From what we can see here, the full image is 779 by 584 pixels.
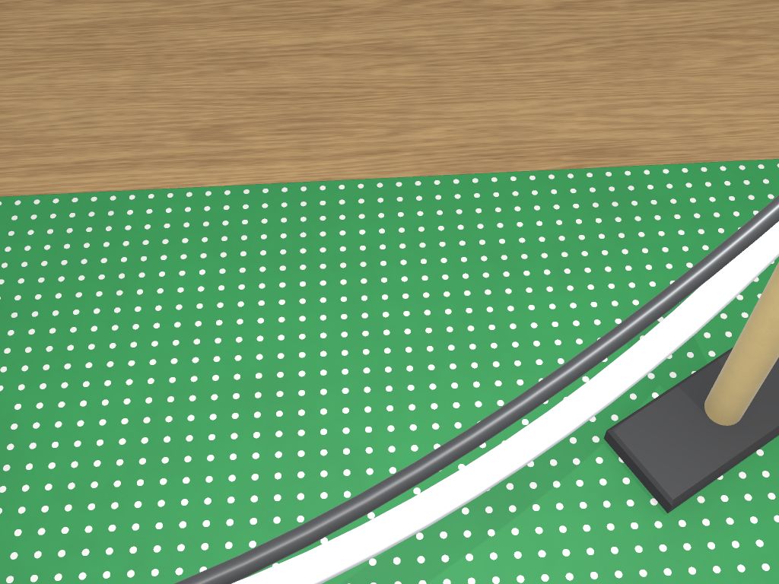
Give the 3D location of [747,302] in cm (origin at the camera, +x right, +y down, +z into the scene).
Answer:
(22.2, 0.6, 61.4)

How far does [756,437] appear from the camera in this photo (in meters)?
0.548

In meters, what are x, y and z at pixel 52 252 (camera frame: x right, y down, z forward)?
(-0.221, -0.026, 0.649)

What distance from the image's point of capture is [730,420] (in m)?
0.547

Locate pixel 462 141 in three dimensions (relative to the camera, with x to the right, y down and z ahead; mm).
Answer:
(121, -249, 1628)

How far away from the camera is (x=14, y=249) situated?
0.651 metres

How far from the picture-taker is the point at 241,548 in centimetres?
53.6

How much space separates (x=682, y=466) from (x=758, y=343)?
0.094 metres

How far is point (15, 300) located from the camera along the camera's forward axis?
62.9 centimetres

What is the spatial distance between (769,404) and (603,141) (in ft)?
3.657

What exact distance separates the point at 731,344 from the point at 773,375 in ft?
0.119

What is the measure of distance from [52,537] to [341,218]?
0.873 feet

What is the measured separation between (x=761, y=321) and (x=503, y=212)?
0.223 m

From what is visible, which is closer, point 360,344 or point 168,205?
point 360,344

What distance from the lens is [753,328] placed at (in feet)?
1.568

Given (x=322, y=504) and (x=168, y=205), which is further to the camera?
(x=168, y=205)

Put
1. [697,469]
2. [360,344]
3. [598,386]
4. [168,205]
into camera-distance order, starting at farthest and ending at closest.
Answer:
[168,205] > [360,344] > [697,469] > [598,386]

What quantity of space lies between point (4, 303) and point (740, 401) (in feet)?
1.465

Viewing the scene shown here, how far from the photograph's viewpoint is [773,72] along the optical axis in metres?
1.694

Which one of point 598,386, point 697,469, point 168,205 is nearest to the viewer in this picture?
point 598,386

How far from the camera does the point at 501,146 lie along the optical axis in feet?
5.313

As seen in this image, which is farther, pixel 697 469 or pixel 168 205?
pixel 168 205

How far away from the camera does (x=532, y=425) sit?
394 mm
